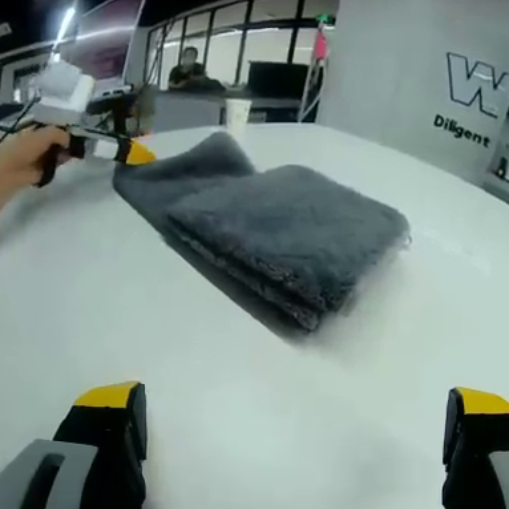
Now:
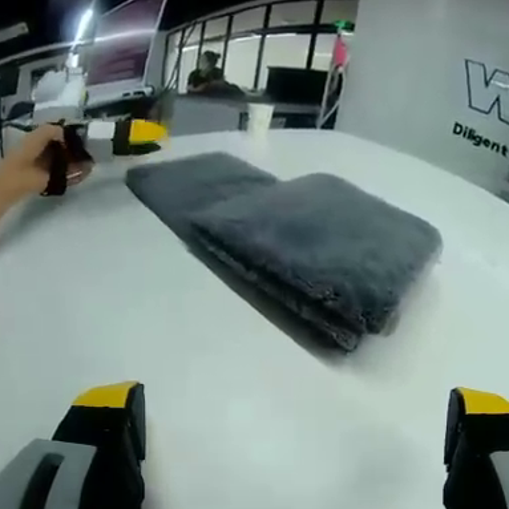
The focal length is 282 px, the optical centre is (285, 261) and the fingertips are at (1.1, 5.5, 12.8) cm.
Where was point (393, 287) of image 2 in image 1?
[351, 269]
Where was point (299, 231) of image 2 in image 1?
[266, 220]
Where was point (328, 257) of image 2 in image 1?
[292, 242]
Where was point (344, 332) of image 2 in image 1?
[305, 312]
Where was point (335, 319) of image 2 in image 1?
[296, 300]
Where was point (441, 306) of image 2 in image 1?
[411, 292]
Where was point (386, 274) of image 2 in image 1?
[346, 258]
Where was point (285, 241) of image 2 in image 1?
[251, 229]
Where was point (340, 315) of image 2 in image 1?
[300, 295]
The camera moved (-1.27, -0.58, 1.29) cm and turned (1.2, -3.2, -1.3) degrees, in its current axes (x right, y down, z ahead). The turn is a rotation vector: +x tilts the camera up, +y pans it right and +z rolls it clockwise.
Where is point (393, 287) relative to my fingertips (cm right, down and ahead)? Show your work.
Match in image 1: (351, 269)
Lens distortion: too large to triangulate
Depth ≈ 16.3 cm
Right of the camera ≈ 6.6 cm
Down from the camera ≈ 1.6 cm
Offset = (right, down, depth) - fingertips = (6.6, 1.6, 16.3) - (1.1, 5.5, 12.8) = (5.5, -3.9, 3.5) cm
Between the fingers? no
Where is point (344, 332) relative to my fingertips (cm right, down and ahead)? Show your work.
Match in image 1: (305, 312)
Lens distortion: too large to triangulate
Depth ≈ 15.7 cm
Right of the camera ≈ 3.5 cm
Down from the camera ≈ 4.1 cm
Offset = (right, down, depth) - fingertips = (3.5, 4.1, 15.7) - (1.1, 5.5, 12.8) = (2.4, -1.4, 2.9) cm
Between the fingers? no
